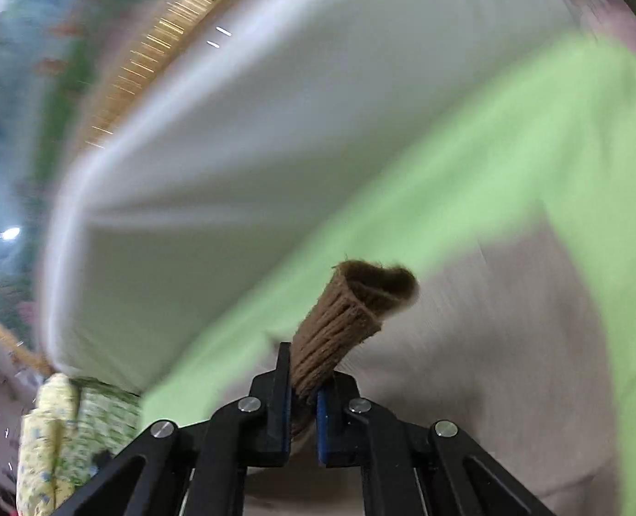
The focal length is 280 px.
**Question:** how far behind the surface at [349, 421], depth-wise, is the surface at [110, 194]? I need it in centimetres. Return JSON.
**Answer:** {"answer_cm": 20.6}

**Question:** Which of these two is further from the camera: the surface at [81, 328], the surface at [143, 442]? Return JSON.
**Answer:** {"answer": "surface at [81, 328]"}

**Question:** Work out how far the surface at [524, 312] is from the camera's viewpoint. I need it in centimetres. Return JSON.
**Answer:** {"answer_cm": 14.6}

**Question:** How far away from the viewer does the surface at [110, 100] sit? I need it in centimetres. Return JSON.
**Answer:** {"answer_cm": 35.7}

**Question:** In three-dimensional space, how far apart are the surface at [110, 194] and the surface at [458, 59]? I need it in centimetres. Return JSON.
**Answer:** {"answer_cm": 44.8}

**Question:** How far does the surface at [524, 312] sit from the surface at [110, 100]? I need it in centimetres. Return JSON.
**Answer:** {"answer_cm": 63.6}

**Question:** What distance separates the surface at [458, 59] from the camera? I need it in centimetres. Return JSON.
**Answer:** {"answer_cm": 24.2}

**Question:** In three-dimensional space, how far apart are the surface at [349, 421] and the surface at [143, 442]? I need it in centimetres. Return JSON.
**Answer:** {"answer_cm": 6.1}

